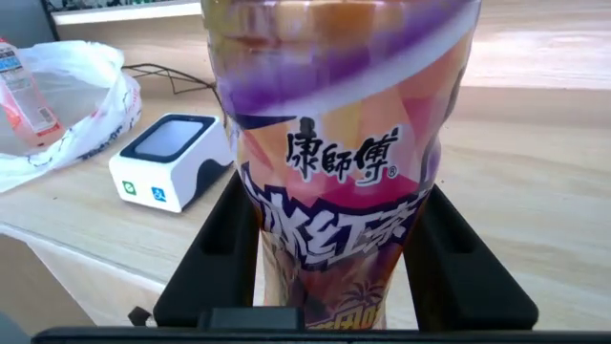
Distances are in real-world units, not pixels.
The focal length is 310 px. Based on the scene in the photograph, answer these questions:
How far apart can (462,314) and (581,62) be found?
57.4 cm

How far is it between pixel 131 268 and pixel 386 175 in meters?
0.315

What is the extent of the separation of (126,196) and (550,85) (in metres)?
0.629

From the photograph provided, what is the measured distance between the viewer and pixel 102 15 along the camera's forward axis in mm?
695

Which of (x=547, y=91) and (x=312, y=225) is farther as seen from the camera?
(x=547, y=91)

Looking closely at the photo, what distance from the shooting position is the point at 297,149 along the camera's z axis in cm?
7.0

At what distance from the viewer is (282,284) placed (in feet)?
0.338

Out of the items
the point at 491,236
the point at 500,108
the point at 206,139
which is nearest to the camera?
the point at 491,236

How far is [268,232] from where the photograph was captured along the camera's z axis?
9.2 cm

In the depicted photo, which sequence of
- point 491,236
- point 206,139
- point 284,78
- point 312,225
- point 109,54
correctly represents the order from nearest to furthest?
1. point 284,78
2. point 312,225
3. point 491,236
4. point 206,139
5. point 109,54

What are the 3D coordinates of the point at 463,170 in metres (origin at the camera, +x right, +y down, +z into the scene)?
(0.185, -0.003, 0.361)

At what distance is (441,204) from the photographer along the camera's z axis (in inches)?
3.78

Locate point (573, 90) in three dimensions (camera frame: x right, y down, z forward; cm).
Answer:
(40.9, -12.6, 47.1)

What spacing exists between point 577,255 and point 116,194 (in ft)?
1.630

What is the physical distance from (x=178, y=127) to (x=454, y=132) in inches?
14.30

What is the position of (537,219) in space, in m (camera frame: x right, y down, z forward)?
(0.220, 0.043, 0.293)

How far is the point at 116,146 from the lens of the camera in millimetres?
526

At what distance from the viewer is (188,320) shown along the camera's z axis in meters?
0.067

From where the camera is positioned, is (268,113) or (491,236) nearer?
(268,113)

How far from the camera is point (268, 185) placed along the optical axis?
0.262 ft

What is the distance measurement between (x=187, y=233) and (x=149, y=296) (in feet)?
0.224

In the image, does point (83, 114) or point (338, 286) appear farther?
point (83, 114)

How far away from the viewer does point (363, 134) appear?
0.219ft
